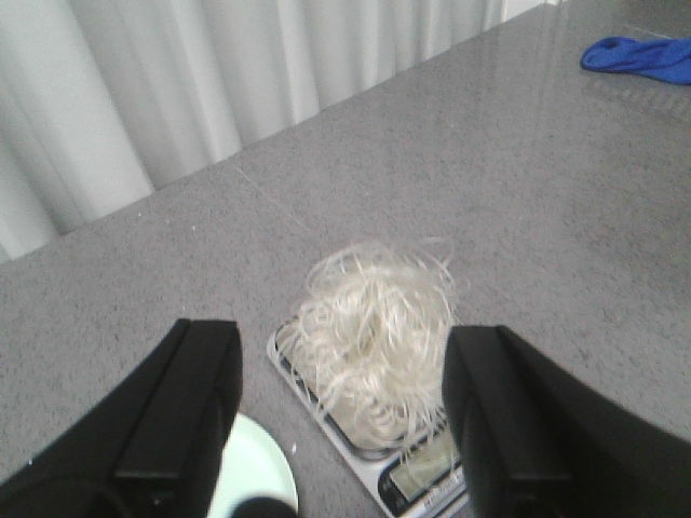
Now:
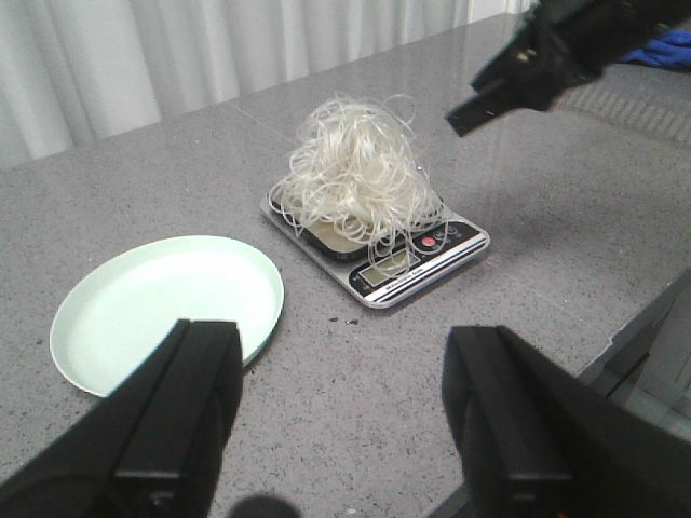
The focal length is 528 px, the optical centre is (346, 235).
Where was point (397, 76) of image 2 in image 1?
[422, 112]
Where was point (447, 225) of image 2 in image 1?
hidden
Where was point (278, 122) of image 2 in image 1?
[285, 192]
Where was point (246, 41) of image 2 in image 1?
[245, 88]
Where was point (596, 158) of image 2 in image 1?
[670, 250]
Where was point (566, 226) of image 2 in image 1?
[641, 372]
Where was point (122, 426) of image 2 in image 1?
on the gripper
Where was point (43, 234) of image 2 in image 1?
[21, 387]
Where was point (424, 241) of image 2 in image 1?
hidden
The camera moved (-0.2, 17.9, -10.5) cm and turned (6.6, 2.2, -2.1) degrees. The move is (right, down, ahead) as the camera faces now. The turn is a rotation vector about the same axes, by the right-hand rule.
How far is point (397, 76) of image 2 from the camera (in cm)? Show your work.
Same point in image 1: (422, 112)
Lens distortion: small
With the camera's turn undone = (422, 112) rotated by (-6.6, -2.2, 2.1) degrees = (403, 178)
Shift in y = 178 − 76 = 102 px
Pixels from centre = 178 − 235 = -57 px
Depth = (focal length × move down − pixels from centre × move ahead) ÷ shift = (528 × 17.9 − (-57) × (-10.5)) ÷ 102 = (9451.2 − 598.5) ÷ 102 = 8852.7 ÷ 102 = 86.8 cm
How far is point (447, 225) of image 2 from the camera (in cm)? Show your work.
Same point in image 1: hidden, so can't triangulate
Depth by eye ≈ 50.8 cm
